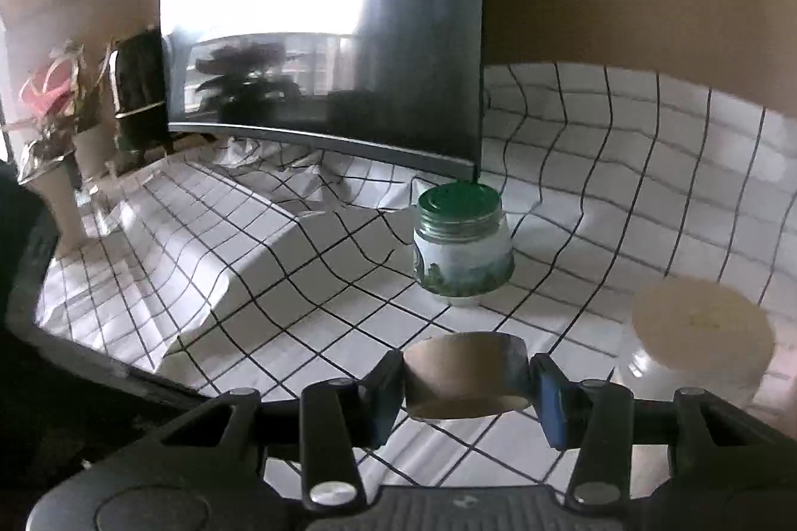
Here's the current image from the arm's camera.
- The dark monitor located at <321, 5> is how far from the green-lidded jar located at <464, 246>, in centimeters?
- 30 cm.
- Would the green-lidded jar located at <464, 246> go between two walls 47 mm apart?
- No.
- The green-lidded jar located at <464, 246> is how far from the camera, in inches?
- 13 in.
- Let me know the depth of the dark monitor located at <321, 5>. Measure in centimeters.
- 39 cm.
